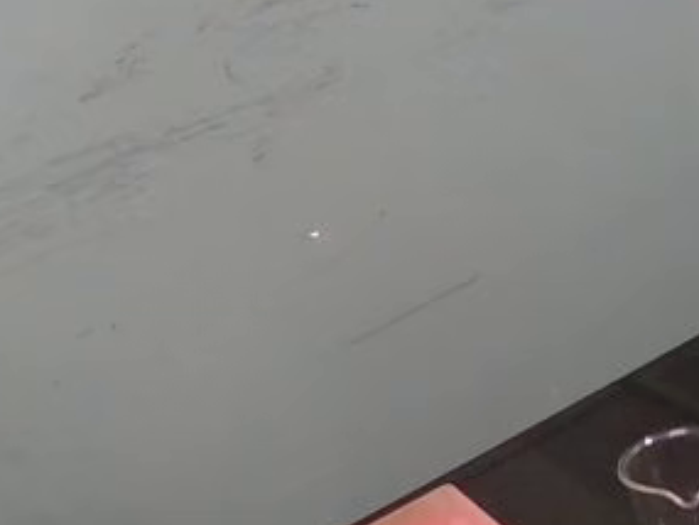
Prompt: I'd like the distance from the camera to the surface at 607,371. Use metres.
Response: Roughly 0.791 m.

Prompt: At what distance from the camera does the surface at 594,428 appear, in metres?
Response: Roughly 0.472 m.

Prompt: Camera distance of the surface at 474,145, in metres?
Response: Roughly 0.713 m.

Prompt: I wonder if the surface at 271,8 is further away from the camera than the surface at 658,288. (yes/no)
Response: No.

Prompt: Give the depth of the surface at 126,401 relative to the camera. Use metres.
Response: Roughly 0.656 m.

